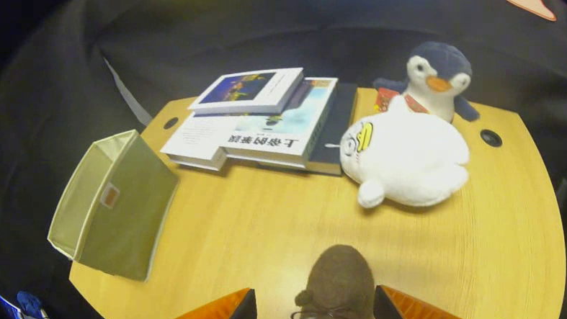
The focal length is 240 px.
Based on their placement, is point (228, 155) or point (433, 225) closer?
point (433, 225)

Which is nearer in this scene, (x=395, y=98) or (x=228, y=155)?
(x=395, y=98)

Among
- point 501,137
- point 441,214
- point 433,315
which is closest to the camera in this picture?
point 433,315

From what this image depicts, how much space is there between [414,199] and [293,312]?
23.9cm

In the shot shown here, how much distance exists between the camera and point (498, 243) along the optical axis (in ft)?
0.740

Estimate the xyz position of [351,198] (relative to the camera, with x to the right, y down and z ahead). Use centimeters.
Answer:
(10.7, 7.0, 35.9)

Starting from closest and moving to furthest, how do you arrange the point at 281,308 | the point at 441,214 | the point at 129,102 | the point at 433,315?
the point at 433,315 < the point at 281,308 < the point at 441,214 < the point at 129,102

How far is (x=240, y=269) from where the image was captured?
1.030 feet

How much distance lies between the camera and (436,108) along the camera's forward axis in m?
0.289

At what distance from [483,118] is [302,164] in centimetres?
46.4

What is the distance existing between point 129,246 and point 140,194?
11.2 cm

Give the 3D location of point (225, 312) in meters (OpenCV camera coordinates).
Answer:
(-0.035, 0.089, 0.097)

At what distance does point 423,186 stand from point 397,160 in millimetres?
52

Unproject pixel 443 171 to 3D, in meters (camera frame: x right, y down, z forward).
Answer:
(0.195, 0.009, 0.243)

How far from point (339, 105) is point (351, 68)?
0.656ft

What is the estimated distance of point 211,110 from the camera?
0.496 meters

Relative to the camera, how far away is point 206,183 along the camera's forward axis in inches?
18.27

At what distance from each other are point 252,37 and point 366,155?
0.527 m

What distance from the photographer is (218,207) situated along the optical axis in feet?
1.343

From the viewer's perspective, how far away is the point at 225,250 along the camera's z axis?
1.130ft

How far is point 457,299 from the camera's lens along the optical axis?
19.5cm

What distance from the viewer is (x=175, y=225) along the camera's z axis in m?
0.411
